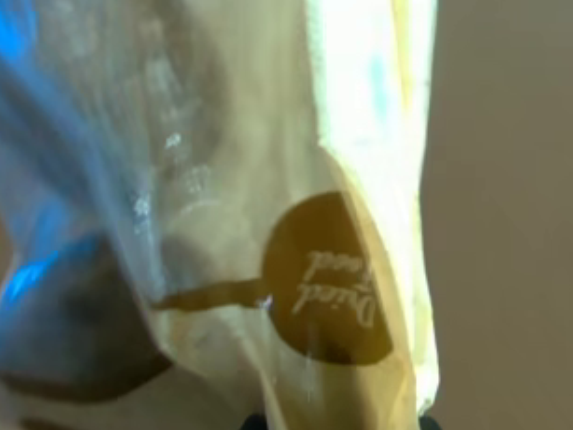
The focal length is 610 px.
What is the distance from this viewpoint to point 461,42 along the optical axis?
0.250 metres

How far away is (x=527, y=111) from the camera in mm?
268

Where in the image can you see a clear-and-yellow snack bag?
(318, 247)

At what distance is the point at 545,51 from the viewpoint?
24.7 cm

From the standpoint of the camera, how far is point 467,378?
42.4cm

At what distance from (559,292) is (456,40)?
182mm

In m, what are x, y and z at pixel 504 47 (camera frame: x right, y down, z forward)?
(0.093, -0.071, 0.249)

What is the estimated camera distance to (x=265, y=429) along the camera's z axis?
0.287 ft

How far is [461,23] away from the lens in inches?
9.61

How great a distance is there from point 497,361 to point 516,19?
0.825ft

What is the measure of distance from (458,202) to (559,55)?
0.302ft

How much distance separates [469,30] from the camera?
246mm

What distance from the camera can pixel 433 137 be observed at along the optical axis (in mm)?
285

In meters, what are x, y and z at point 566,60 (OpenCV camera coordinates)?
(0.120, -0.066, 0.249)

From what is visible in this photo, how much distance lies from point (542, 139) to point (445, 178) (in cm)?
5.1
